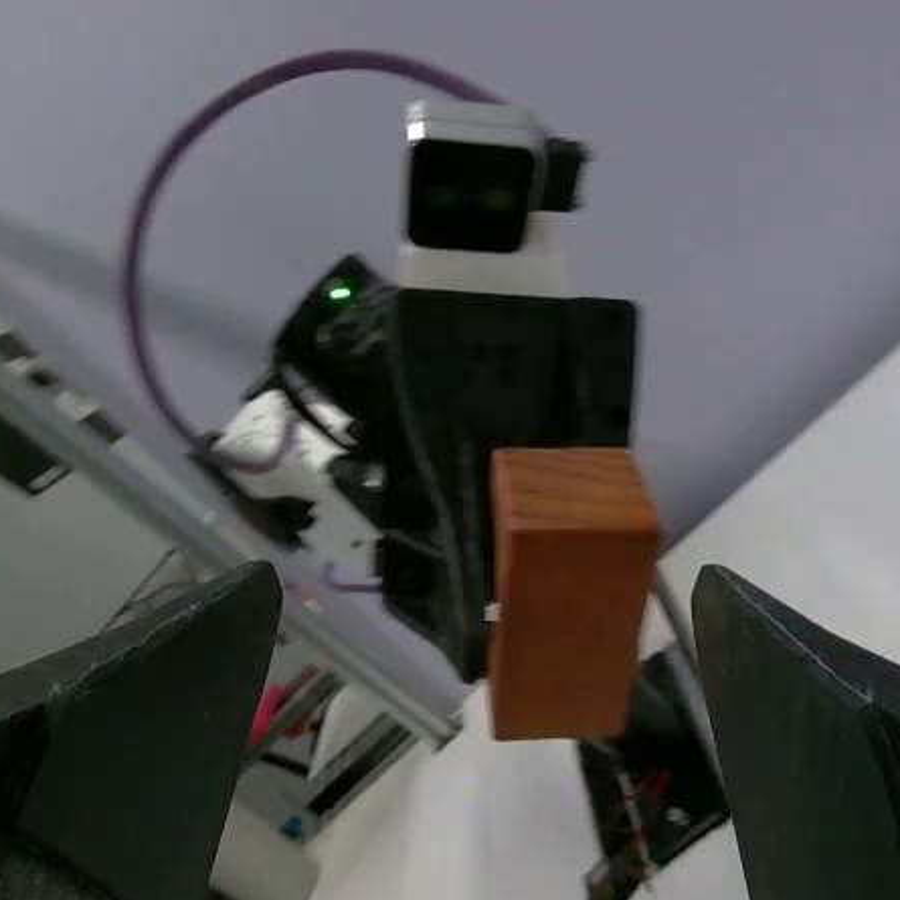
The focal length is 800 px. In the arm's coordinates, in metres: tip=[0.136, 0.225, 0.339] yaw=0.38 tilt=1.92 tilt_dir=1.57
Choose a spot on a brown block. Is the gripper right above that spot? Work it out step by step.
Brown block: pixel (573, 516)
Spot straight below the gripper: (503, 600)
Error right in the image ≈ 0.020 m
Error up in the image ≈ 0.006 m
Image right, in the arm's axes = (cos(yaw), sin(yaw)) = (cos(0.38), sin(0.38)) = (0.929, 0.371)
Image up, in the arm's axes = (-sin(yaw), cos(yaw)) = (-0.371, 0.929)
Move = error right × image right + error up × image up = 0.020 × (0.929, 0.371) + 0.006 × (-0.371, 0.929) = (0.016, 0.013) m
New position = tip + move = (0.136, 0.225) + (0.016, 0.013) = (0.152, 0.238) m
Distance to move = √(0.016² + 0.013²) = 0.021 m
Lined up (within 0.02 m)? 0.021 ≥ 0.02, so no
